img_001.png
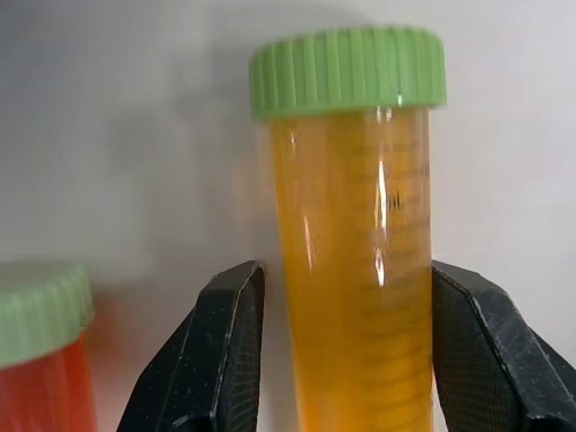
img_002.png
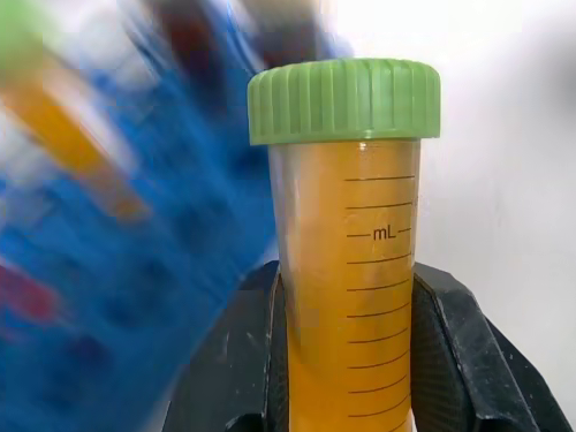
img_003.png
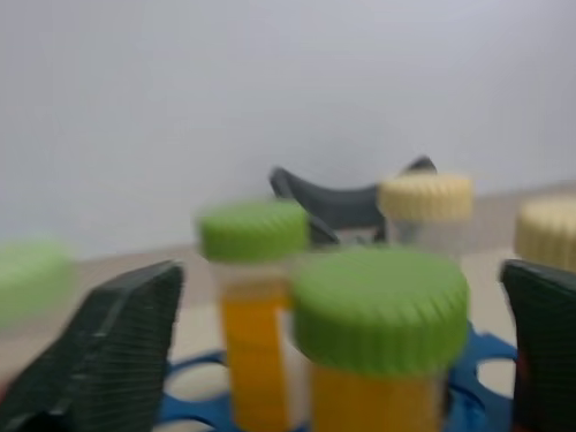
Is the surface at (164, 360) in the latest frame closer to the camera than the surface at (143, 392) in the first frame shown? No
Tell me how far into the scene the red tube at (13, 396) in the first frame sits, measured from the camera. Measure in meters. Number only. 0.090
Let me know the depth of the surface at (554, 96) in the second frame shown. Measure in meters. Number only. 0.236
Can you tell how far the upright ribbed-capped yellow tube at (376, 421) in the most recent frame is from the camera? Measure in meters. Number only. 0.088
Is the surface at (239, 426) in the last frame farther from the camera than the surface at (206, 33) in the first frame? Yes
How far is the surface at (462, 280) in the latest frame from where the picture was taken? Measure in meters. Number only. 0.085
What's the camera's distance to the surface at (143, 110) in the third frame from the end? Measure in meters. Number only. 0.101
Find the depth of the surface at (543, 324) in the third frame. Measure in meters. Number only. 0.082
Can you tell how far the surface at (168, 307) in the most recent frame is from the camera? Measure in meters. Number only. 0.091
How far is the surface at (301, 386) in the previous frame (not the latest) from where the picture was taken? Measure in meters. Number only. 0.086
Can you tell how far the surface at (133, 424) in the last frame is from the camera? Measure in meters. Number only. 0.071
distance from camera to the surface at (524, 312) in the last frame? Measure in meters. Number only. 0.089
